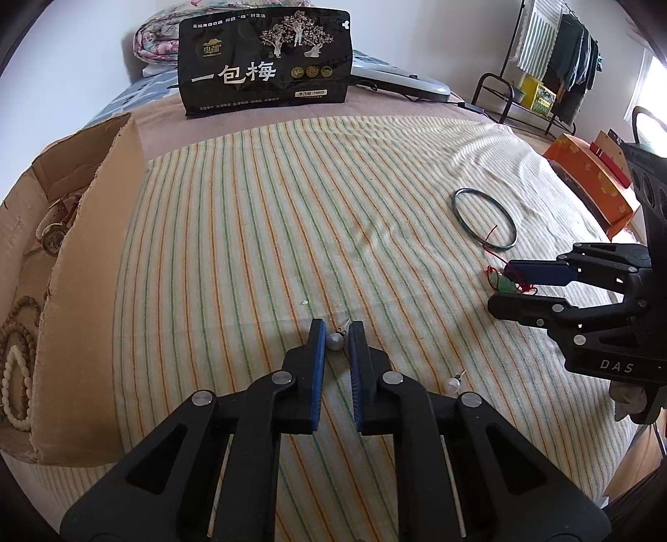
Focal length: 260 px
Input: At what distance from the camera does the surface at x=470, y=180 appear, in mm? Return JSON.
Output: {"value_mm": 227}
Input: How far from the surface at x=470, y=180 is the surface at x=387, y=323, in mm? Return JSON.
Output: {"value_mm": 187}
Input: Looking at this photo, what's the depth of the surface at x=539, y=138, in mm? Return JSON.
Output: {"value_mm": 1658}
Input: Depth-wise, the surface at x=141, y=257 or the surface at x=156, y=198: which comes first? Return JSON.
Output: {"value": "surface at x=141, y=257"}
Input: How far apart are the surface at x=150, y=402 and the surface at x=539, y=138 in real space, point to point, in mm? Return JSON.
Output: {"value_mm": 2888}
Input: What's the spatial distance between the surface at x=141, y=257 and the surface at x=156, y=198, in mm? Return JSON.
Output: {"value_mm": 62}
